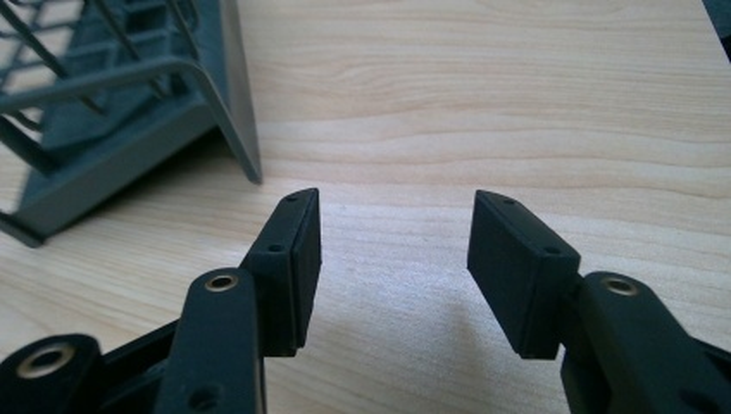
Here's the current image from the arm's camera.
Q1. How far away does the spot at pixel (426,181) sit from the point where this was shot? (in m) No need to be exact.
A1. 0.15

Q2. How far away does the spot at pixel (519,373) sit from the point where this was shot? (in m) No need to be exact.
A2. 0.11

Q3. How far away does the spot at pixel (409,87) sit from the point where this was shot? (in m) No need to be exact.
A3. 0.18

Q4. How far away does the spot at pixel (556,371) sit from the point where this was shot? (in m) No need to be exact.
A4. 0.11

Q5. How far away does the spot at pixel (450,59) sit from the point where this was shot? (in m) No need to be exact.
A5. 0.19

